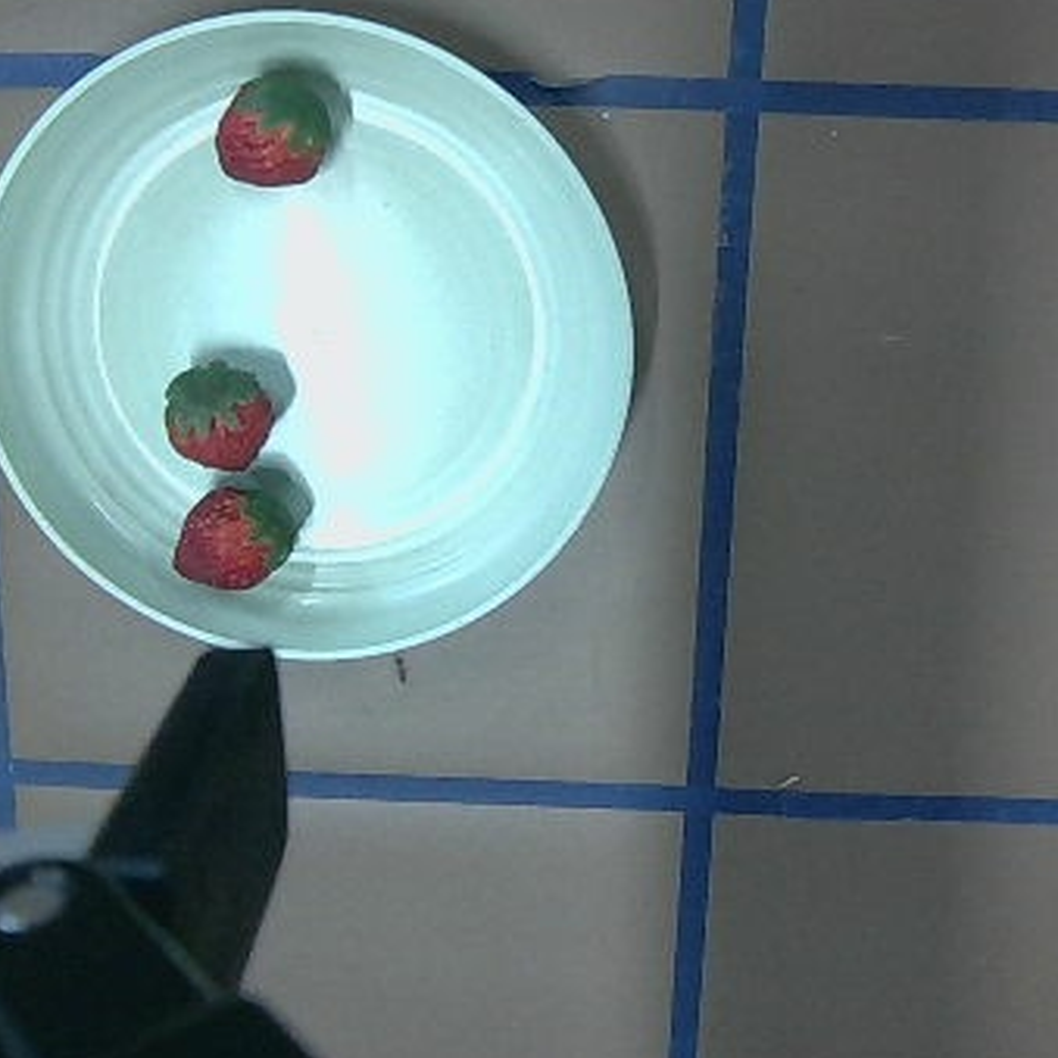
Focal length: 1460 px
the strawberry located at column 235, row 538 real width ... 3.2 cm
